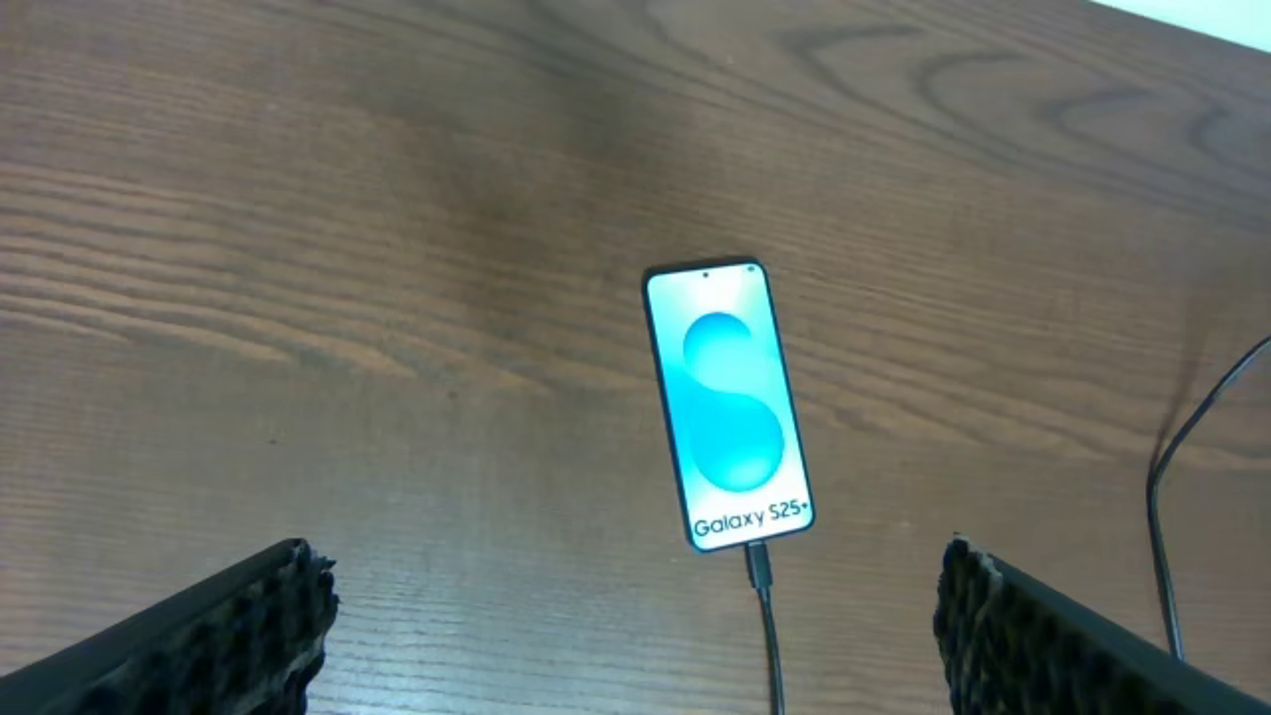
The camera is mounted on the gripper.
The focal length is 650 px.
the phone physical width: 74 millimetres
